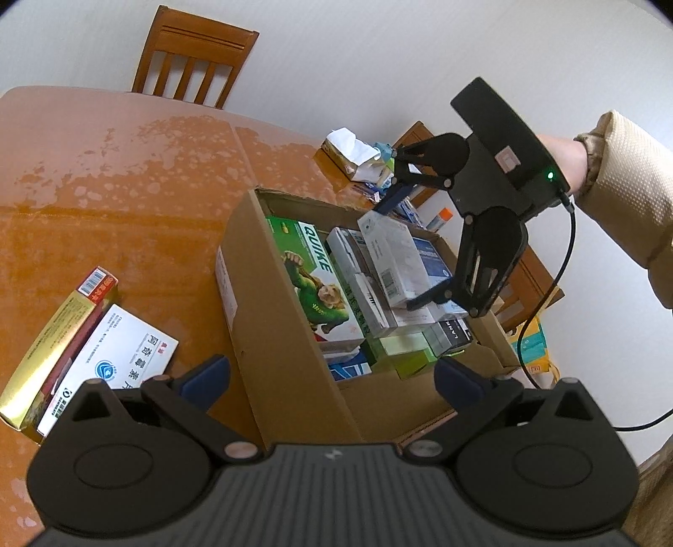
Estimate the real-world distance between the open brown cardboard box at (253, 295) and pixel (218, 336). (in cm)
7.3 centimeters
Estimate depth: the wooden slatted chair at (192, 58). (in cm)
77.2 centimeters
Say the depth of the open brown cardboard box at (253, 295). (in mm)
218 millimeters
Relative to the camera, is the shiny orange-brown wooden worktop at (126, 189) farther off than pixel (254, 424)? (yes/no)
Yes
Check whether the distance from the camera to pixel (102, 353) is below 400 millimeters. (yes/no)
Yes
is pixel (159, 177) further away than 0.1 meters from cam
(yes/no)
Yes
